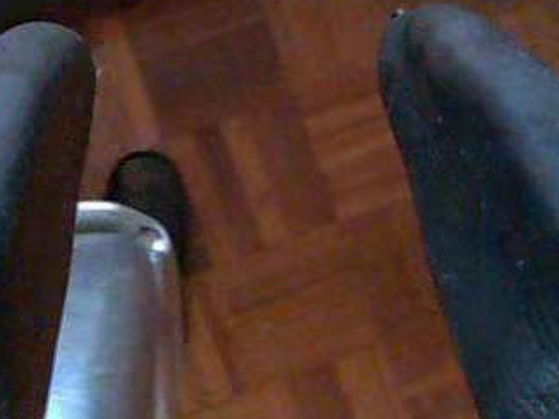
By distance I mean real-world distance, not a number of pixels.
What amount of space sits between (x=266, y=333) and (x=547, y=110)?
0.650 metres

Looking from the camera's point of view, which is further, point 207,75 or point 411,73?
point 207,75

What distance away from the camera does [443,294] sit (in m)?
0.085

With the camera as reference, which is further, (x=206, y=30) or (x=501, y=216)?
(x=206, y=30)

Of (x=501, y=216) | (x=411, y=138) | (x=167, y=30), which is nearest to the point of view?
(x=501, y=216)

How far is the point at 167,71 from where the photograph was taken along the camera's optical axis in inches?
25.54

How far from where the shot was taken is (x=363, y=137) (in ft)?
2.227

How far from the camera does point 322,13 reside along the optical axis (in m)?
0.654

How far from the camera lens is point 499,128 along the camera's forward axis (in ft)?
0.225

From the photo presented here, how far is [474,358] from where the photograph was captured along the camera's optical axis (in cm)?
7.7

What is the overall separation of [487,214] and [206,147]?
605 millimetres

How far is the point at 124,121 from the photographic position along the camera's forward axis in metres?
0.653

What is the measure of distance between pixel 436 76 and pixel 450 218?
0.052 ft

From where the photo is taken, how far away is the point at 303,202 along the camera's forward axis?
0.684 m

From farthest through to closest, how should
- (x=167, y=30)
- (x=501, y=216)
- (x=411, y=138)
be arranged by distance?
(x=167, y=30), (x=411, y=138), (x=501, y=216)

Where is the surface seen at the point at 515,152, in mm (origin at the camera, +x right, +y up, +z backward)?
(21, 5, -66)

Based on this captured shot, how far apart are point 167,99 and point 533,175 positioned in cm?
61.2

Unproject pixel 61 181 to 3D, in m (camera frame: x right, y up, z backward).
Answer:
(-0.025, 0.003, -0.078)

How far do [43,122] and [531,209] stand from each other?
47 mm

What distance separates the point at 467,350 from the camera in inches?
3.09

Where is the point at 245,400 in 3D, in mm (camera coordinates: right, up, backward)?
(-36, -184, -714)

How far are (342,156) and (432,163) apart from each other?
599 millimetres

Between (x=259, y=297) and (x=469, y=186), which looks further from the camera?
(x=259, y=297)
